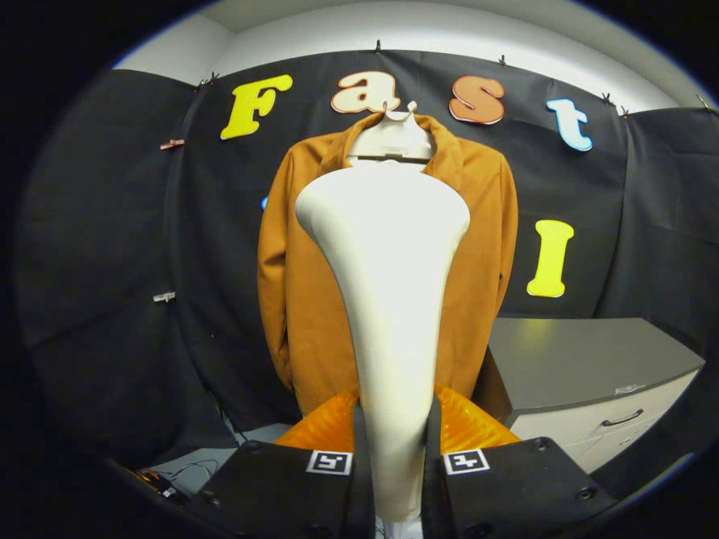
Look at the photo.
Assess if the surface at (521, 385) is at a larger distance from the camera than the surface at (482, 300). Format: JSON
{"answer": false}
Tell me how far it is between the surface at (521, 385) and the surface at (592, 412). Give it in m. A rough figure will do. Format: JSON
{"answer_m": 0.14}
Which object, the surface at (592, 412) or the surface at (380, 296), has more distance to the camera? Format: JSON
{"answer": "surface at (592, 412)"}
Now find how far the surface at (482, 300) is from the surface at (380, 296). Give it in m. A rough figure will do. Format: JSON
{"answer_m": 0.34}
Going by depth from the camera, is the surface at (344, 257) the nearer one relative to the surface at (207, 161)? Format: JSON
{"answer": true}
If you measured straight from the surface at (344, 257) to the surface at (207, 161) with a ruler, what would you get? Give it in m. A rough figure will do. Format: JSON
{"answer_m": 1.04}
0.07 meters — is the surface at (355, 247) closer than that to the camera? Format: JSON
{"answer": false}
